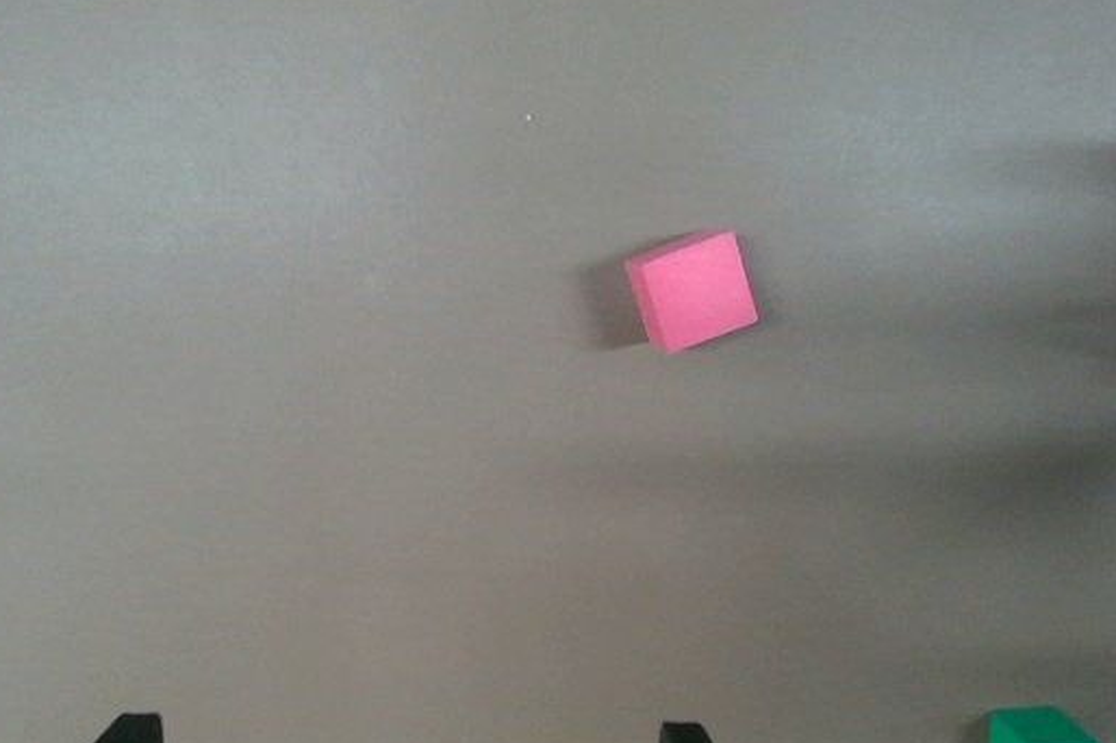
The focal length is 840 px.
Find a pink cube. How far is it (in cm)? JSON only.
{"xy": [691, 290], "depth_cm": 52.0}
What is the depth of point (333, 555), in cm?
62.8
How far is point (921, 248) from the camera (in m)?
0.568
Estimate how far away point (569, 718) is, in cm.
66.0
